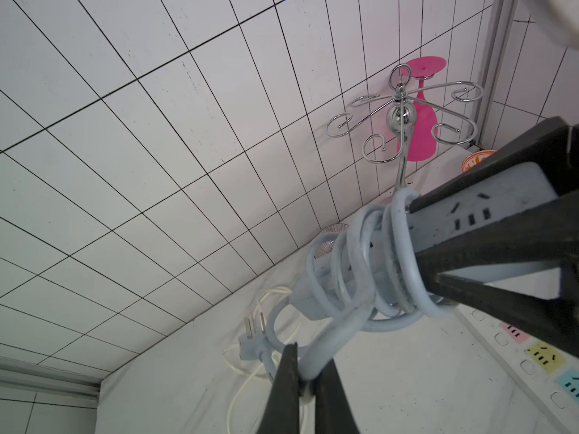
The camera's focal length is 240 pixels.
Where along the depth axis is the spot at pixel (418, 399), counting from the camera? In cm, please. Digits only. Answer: 37.9
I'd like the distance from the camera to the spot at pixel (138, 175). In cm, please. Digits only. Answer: 40.1
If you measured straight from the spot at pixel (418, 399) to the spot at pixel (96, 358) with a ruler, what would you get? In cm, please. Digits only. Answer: 67.8
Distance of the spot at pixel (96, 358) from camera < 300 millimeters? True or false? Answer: False.
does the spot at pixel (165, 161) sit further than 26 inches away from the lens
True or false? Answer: False.
